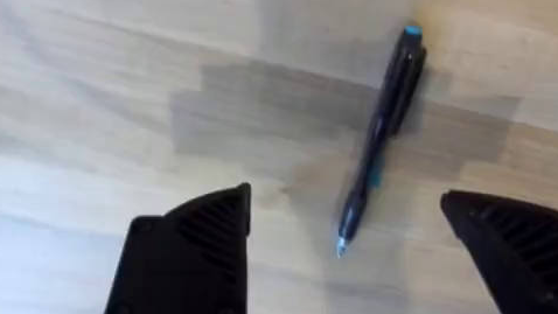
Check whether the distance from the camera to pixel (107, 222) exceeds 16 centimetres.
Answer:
Yes
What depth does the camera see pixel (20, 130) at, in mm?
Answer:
235 millimetres
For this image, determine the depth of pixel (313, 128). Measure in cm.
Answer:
23.9 centimetres
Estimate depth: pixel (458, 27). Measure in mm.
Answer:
214 millimetres
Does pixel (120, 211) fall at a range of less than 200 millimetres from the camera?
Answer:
No
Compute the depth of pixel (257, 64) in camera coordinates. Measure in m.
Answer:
0.220 metres
